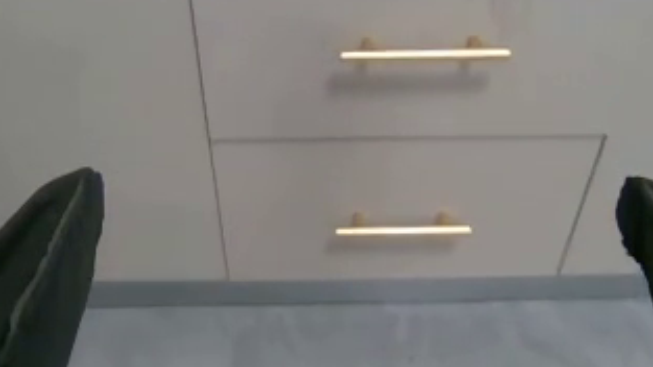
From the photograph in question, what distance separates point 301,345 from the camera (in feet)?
2.81

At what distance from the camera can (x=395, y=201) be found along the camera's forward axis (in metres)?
0.73

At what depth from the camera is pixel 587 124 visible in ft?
2.21

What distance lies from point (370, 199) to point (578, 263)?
0.905ft

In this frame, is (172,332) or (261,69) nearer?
(261,69)

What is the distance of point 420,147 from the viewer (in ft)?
2.24

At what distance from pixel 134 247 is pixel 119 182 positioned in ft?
0.31

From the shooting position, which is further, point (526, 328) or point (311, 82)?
point (526, 328)

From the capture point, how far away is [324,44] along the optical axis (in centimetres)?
60.9

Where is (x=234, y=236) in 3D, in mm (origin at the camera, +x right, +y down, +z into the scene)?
(-103, 61, 761)

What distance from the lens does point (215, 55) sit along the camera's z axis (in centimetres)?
61.4

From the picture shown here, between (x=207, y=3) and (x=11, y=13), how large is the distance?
17.1 centimetres

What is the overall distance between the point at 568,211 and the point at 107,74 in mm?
500

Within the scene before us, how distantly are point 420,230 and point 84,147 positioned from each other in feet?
1.18

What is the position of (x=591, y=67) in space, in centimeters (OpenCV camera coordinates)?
(24.4, -10.6, 63.3)

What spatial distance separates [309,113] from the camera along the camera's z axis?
654 millimetres

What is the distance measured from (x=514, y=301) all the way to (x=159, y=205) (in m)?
0.48

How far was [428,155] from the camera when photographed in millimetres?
691

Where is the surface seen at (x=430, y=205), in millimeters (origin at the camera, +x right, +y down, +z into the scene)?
(112, 25, 735)

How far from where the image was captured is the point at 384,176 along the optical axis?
27.77 inches
